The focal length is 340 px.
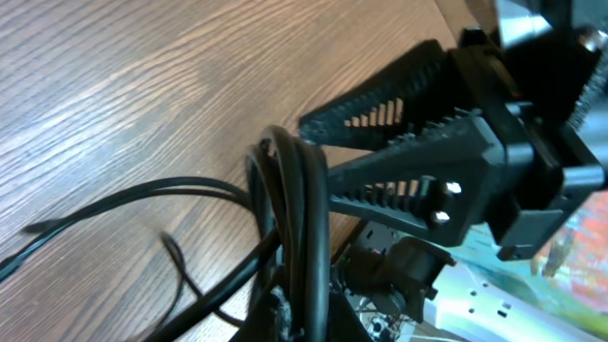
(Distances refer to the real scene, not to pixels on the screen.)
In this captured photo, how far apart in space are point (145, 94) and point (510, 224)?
1.240 feet

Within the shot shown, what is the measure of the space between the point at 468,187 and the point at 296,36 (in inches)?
17.10

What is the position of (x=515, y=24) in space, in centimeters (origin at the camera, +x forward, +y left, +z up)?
(11.3, -7.3, 5.1)

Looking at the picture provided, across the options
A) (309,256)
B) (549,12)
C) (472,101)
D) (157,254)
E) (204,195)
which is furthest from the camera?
(204,195)

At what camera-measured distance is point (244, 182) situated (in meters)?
0.439

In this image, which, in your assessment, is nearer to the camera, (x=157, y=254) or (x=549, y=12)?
(x=549, y=12)

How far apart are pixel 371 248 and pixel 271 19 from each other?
371mm

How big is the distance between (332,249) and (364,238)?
0.173 ft

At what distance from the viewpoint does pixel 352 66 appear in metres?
0.557

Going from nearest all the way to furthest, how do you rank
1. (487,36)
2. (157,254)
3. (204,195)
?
(487,36) < (157,254) < (204,195)

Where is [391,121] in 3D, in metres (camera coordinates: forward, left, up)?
(0.185, -0.049, 0.028)

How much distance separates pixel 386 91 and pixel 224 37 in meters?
0.340

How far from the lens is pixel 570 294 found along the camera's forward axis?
1.047 meters

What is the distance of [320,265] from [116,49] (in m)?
0.391

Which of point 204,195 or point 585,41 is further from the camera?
point 204,195

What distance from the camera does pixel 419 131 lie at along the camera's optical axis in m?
0.181

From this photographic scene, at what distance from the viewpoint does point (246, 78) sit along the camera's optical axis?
17.80 inches

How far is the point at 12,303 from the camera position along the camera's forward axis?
0.309 metres

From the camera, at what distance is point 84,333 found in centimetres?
33.6

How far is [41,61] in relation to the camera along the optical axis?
332 mm

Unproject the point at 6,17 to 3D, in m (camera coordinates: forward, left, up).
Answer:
(0.320, 0.283, 0.147)

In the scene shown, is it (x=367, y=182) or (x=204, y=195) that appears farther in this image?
(x=204, y=195)

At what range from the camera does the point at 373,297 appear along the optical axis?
378 mm
